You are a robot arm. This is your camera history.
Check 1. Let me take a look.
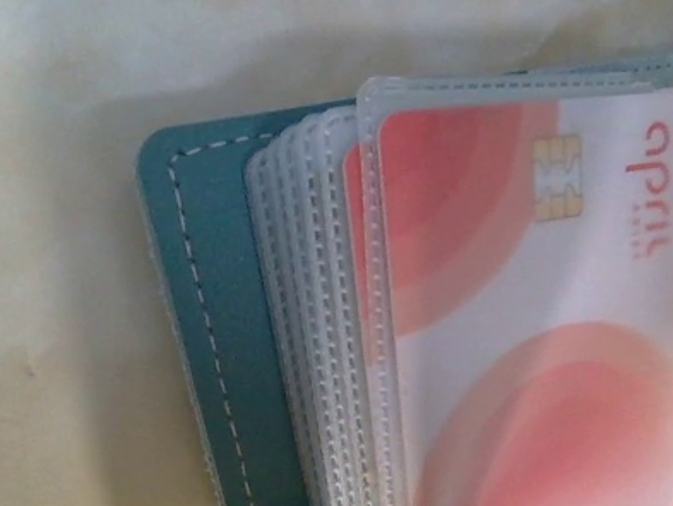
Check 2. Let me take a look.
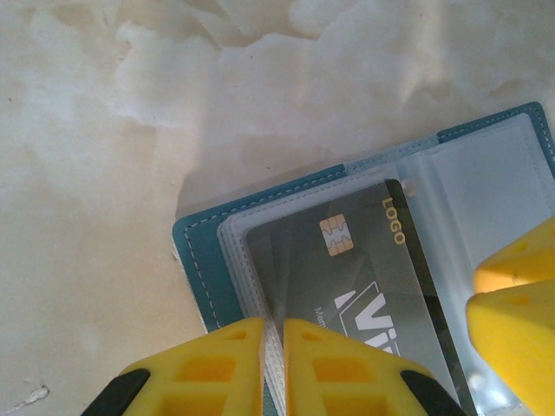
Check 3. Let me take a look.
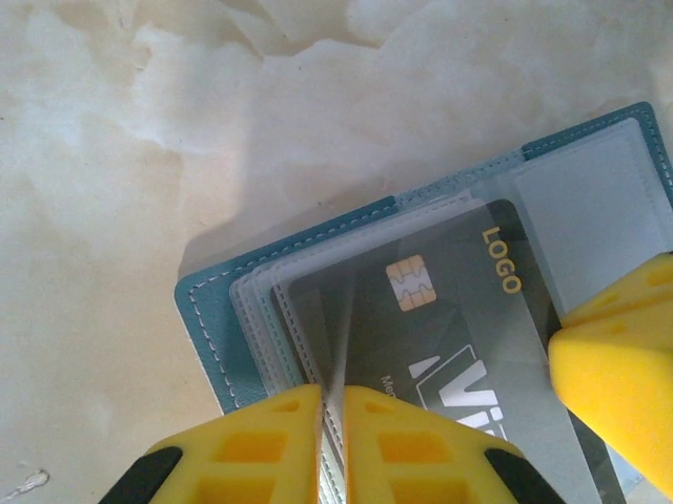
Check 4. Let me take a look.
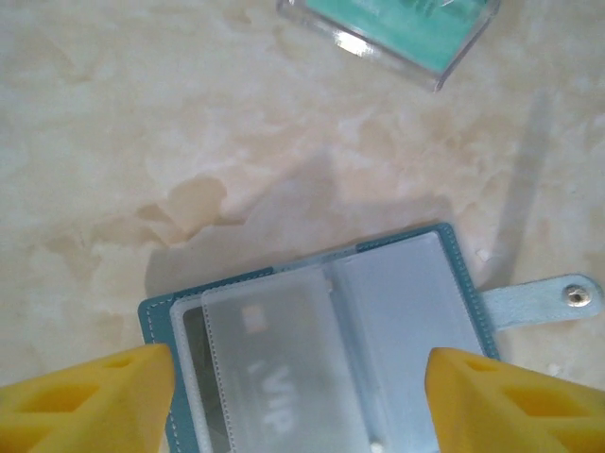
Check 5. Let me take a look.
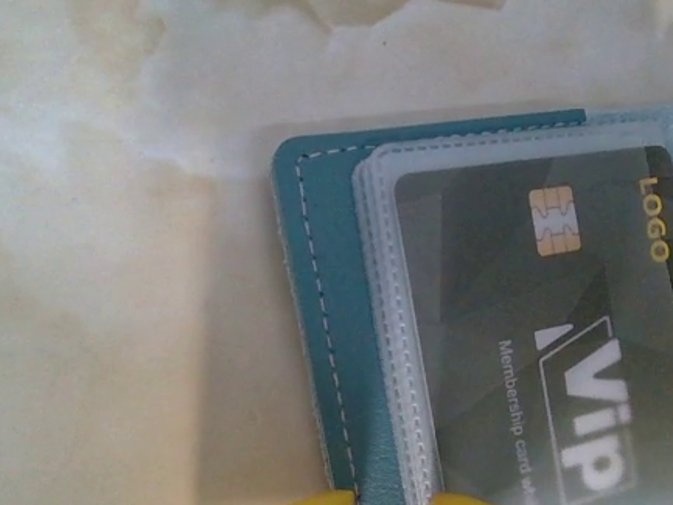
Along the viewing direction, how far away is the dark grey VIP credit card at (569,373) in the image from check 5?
9.8 centimetres
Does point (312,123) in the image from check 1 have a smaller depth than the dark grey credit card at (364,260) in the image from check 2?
yes
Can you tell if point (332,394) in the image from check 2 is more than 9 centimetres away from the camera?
no
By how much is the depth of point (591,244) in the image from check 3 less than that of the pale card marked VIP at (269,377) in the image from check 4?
2.8 centimetres
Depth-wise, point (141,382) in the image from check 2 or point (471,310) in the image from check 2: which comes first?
point (141,382) in the image from check 2
